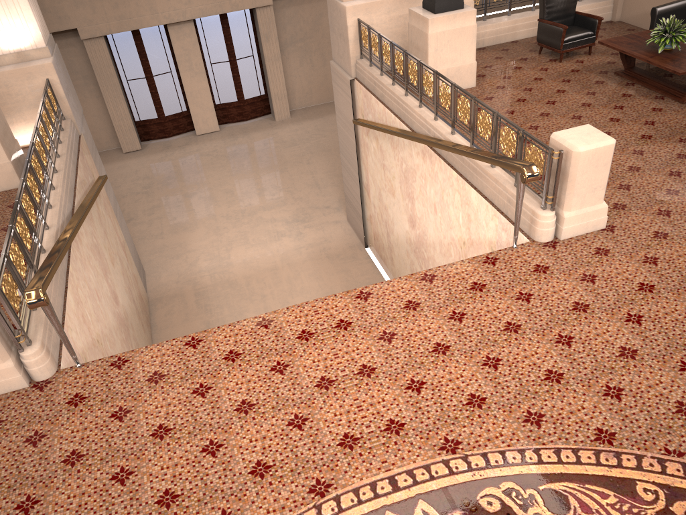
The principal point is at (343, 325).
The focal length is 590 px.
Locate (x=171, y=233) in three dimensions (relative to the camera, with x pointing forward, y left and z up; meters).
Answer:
(11.80, 3.42, 1.84)

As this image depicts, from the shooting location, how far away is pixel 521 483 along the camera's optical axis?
132 inches

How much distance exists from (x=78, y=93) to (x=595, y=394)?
1466 cm

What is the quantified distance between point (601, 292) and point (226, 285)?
700 centimetres

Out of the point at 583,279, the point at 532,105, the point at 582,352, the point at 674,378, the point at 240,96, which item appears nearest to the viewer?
the point at 674,378

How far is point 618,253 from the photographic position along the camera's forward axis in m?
4.88

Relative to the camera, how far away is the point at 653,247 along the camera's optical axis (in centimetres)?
490

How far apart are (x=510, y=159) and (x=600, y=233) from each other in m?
1.08

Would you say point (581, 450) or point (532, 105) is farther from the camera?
point (532, 105)

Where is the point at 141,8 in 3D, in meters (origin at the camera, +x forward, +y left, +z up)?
(13.16, 4.50, 7.06)

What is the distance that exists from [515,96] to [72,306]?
5895mm

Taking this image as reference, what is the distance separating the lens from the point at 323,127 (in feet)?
49.4

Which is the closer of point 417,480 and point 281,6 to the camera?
point 417,480

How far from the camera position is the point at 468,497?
3.32 m

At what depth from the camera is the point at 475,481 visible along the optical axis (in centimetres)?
339

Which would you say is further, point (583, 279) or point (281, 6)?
point (281, 6)

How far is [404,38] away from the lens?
28.5ft

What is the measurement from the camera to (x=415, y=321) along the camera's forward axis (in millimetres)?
4490

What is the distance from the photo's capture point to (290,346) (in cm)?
442

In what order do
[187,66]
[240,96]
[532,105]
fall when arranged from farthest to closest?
[240,96]
[187,66]
[532,105]

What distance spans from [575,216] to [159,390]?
3.65 m

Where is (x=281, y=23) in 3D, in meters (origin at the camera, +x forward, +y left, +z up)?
(14.81, 1.54, 7.57)

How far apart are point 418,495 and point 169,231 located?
9.78 metres
